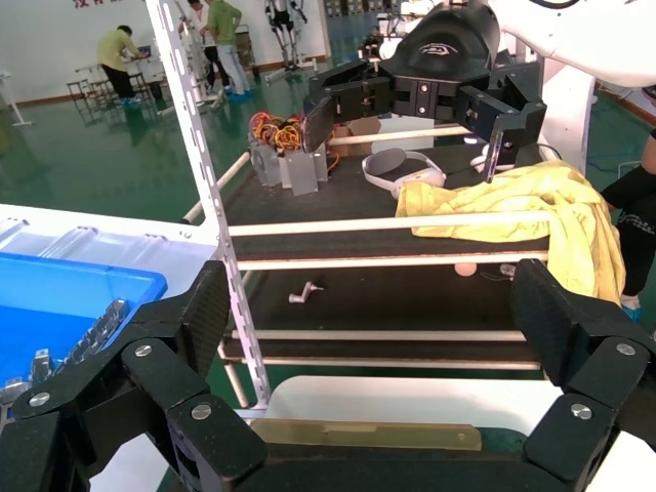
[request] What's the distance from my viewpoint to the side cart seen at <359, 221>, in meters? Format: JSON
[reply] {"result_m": 1.241}
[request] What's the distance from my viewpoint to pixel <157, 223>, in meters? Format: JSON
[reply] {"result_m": 0.730}
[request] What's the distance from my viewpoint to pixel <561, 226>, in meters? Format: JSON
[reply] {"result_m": 1.027}
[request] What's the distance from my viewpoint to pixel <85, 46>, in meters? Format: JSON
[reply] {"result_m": 6.763}
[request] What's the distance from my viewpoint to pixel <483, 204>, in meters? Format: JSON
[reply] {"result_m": 1.165}
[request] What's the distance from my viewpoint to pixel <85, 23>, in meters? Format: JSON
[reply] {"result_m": 6.615}
